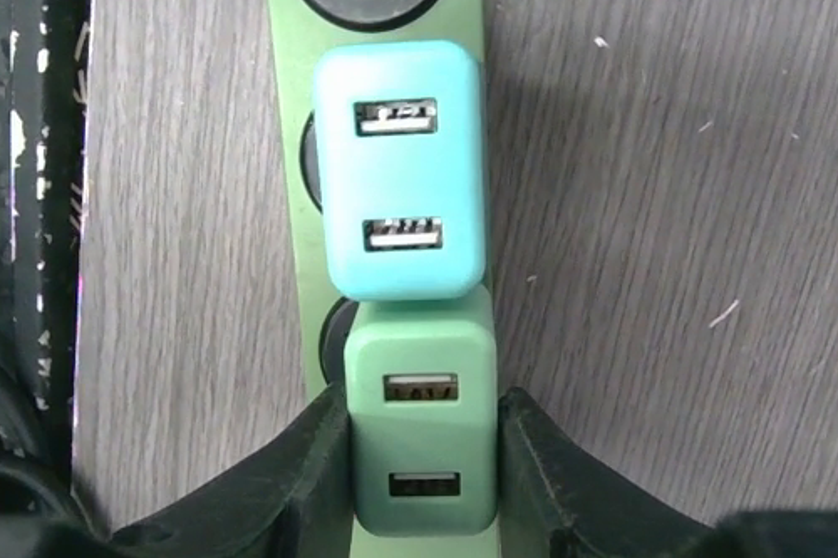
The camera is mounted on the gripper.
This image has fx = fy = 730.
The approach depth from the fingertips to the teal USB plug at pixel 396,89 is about 0.5 inches.
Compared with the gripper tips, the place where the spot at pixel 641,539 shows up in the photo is lower.
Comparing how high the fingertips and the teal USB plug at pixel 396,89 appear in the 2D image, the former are lower.
